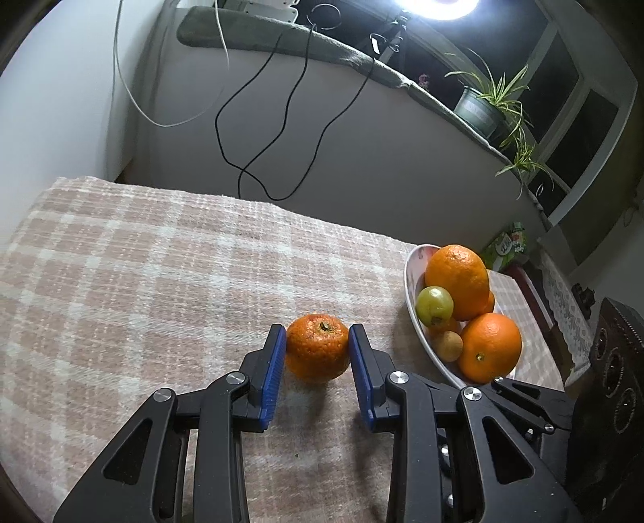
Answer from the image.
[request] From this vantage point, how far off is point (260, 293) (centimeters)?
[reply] 16.8 centimeters
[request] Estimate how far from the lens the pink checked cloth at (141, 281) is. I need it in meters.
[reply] 0.130 meters
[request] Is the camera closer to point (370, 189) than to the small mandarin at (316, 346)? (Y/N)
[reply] N
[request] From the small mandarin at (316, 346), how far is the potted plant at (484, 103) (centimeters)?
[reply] 72.8 centimeters
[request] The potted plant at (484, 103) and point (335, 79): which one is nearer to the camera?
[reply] Point (335, 79)
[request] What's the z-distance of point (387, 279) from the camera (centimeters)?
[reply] 24.0 centimeters
